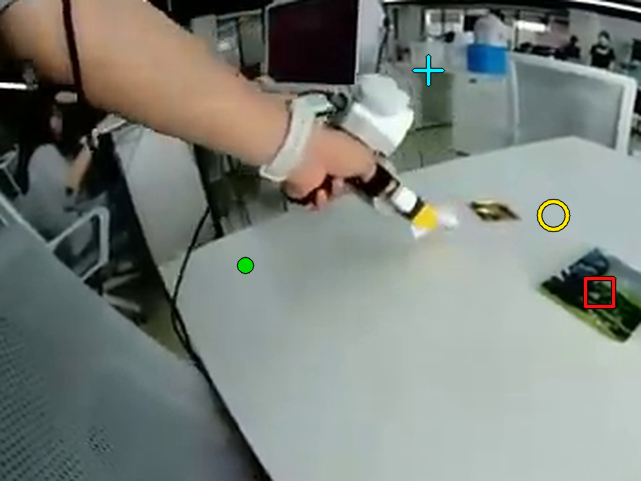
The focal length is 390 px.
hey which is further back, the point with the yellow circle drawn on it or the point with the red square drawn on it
point with the yellow circle drawn on it
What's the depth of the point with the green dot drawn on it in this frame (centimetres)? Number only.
48.4
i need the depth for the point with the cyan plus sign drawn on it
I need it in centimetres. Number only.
313.4
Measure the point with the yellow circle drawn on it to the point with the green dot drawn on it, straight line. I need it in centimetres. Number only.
45.2
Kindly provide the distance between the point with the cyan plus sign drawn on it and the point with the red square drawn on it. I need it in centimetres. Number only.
326.5
